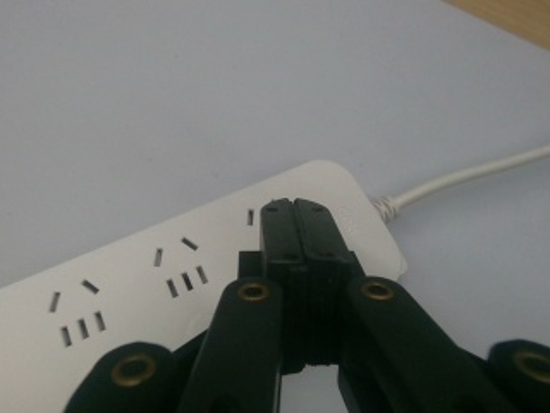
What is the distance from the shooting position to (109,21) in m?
0.240

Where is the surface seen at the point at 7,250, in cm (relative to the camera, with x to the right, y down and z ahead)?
(-13.0, 2.1, 17.3)

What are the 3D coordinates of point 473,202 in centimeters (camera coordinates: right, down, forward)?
(11.1, -0.2, 21.6)

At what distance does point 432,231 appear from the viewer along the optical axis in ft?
0.673

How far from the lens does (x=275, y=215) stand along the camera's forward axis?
10.6 cm

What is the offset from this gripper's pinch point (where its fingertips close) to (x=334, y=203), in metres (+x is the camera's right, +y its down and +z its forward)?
(0.025, -0.008, 0.057)

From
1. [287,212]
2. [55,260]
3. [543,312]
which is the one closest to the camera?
[287,212]

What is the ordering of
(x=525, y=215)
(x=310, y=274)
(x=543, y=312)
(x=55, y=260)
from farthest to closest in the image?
(x=525, y=215)
(x=543, y=312)
(x=55, y=260)
(x=310, y=274)

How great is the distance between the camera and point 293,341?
8.0 centimetres

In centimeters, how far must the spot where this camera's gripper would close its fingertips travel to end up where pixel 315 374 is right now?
8.9

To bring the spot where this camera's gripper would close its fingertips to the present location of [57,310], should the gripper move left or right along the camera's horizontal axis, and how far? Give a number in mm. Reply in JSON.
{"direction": "left", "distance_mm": 84}

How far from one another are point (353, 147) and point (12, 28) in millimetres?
229

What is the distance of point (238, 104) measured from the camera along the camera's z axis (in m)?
0.224

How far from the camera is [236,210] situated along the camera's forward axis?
16.3cm

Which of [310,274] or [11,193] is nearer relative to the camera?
[310,274]

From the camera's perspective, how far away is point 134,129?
0.209m

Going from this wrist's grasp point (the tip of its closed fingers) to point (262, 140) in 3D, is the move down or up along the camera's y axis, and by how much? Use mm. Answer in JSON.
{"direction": "up", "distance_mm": 45}

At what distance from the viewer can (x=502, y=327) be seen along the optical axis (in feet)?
0.620

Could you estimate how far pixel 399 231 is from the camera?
7.97 inches

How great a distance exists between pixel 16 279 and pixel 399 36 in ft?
0.901

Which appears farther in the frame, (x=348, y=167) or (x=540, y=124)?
(x=540, y=124)

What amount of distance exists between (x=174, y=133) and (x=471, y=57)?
20.8 cm

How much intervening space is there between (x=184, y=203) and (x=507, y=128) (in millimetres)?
203

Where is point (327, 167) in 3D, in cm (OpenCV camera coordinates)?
(2.4, -1.8, 17.7)

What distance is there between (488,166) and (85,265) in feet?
0.673

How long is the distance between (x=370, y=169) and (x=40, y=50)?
0.707ft

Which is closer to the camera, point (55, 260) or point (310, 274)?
point (310, 274)
